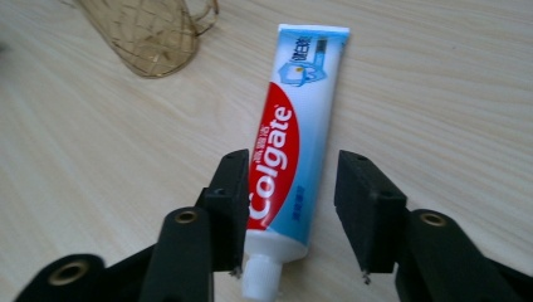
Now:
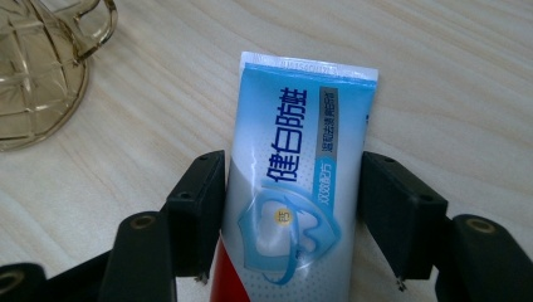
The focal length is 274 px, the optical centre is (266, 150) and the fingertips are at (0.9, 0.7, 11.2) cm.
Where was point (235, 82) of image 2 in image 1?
[275, 41]
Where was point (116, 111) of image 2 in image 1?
[213, 58]
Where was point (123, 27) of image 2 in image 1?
[217, 26]
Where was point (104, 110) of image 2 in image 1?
[207, 58]
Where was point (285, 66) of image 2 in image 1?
[301, 28]
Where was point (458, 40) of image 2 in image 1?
[394, 16]
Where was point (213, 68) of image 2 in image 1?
[263, 38]
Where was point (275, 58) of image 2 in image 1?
[297, 25]
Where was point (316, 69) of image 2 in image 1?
[316, 29]
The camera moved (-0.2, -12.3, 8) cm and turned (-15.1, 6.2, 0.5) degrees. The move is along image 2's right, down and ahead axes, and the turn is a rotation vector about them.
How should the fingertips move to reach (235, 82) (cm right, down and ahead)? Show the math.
Same point in image 1: (275, 41)
Lens distortion: small
With the camera's turn undone = (275, 41) rotated by (15.1, -6.2, -0.5) degrees = (243, -55)
Disparity in y = -55 - 82 = -137 px
Pixels from centre = -55 - 150 = -205 px
Depth = (focal length · move down - pixels from centre · move ahead) / disparity = (274 · (-12.3) - (-205) · 8) / (-137) = (-3370.2 - (-1640)) / (-137) = -1730.2 / (-137) = 12.6 cm
Right of the camera = (x - centre x) · depth / focal length = (235 - 266) · 12.6 / 274 = -1.4 cm
Down from the camera = (y - centre y) · depth / focal length = (82 - 150) · 12.6 / 274 = -3.1 cm
Offset = (right, down, depth) - fingertips = (-1.4, -3.1, 12.6) - (0.9, 0.7, 11.2) = (-2.3, -3.8, 1.4) cm
Between the fingers? no
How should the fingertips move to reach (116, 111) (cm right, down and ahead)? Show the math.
Same point in image 1: (213, 58)
Lens distortion: small
With the camera's turn undone = (213, 58) rotated by (15.1, -6.2, -0.5) degrees = (170, -36)
Disparity in y = -36 - 111 = -147 px
Pixels from centre = -36 - 150 = -186 px
Depth = (focal length · move down - pixels from centre · move ahead) / disparity = (274 · (-12.3) - (-186) · 8) / (-147) = (-3370.2 - (-1488)) / (-147) = -1882.2 / (-147) = 12.8 cm
Right of the camera = (x - centre x) · depth / focal length = (116 - 266) · 12.8 / 274 = -7.0 cm
Down from the camera = (y - centre y) · depth / focal length = (111 - 150) · 12.8 / 274 = -1.8 cm
Offset = (right, down, depth) - fingertips = (-7.0, -1.8, 12.8) - (0.9, 0.7, 11.2) = (-7.9, -2.5, 1.6) cm
Between the fingers? no
